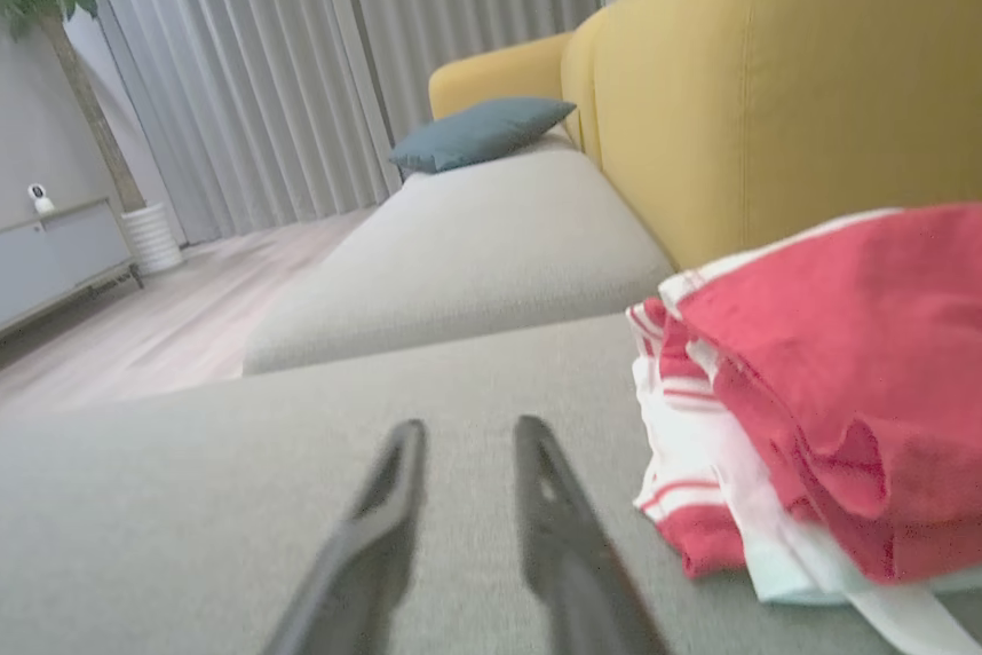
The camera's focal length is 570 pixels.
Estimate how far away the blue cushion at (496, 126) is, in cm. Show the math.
Physical span ~ 55.4 cm
Endpoints: (398, 164), (565, 101)
Span in the image = sqrt((565 - 398)**2 + (164 - 101)**2) = 178 px
Depth = focal length * physical span / span in the image = 570 * 55.4 / 178 = 177.4 cm
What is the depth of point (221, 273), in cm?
292.9
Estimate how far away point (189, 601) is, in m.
0.257
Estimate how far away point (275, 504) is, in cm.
30.5
